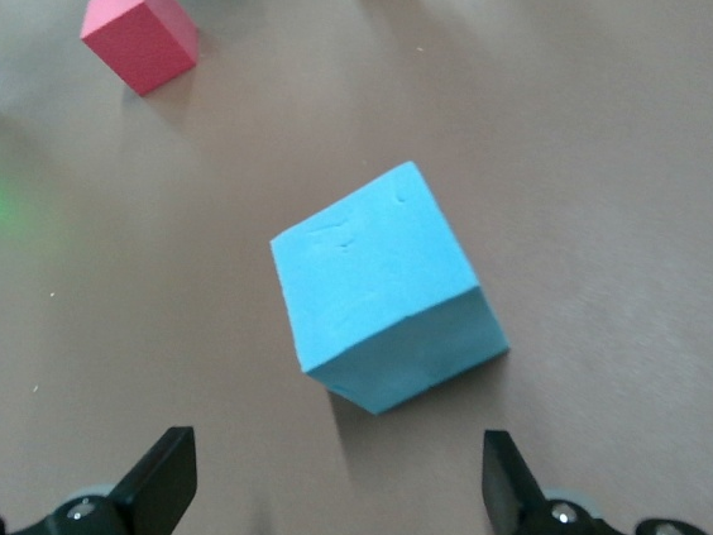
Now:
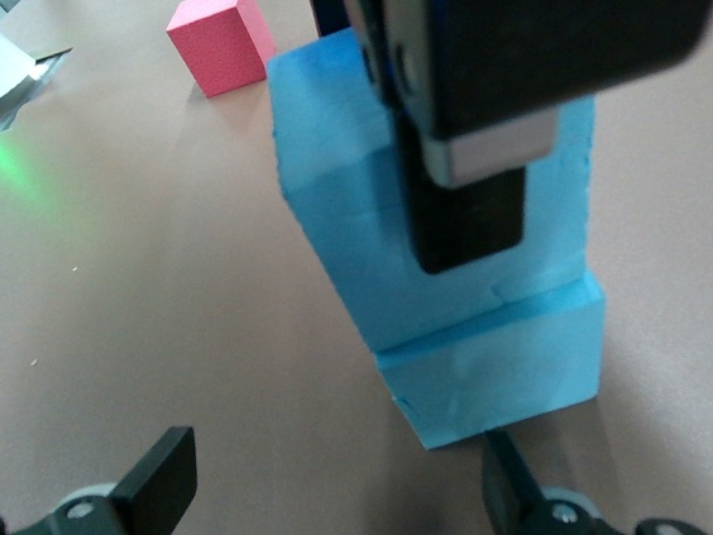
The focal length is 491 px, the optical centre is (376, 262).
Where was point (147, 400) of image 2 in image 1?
[140, 406]
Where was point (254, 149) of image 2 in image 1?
[194, 147]
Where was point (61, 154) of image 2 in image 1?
[13, 178]
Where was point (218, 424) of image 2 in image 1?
[203, 418]
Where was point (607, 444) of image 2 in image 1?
[521, 386]
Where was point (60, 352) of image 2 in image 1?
[56, 375]
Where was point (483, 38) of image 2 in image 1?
moved
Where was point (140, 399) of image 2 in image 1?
[134, 406]
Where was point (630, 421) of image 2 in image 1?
[539, 364]
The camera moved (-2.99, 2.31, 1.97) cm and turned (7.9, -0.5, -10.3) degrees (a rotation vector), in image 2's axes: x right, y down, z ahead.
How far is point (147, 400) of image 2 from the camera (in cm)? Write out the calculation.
Same point in image 1: (140, 406)
Lens distortion: small
With the camera's turn undone = (140, 406) rotated by (-7.9, 0.5, 10.3) degrees = (106, 435)
Shift in x = 106 - 147 = -41 px
Pixels from centre = 106 - 376 = -270 px
Depth = (focal length * move right - pixels from centre * move ahead) / shift = (491 * (-2.99) - (-270) * 1.97) / (-41) = (-1468.09 - (-531.9)) / (-41) = -936.19 / (-41) = 22.8 cm
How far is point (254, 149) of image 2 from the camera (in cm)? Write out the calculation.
Same point in image 1: (194, 147)
Lens distortion: small
With the camera's turn undone = (194, 147) rotated by (-7.9, 0.5, 10.3) degrees = (220, 187)
Shift in y = 187 - 149 = 38 px
Pixels from centre = 187 - 262 = -75 px
Depth = (focal length * move down - pixels from centre * move ahead) / shift = (491 * 2.31 - (-75) * 1.97) / 38 = (1134.21 - (-147.75)) / 38 = 1281.96 / 38 = 33.7 cm
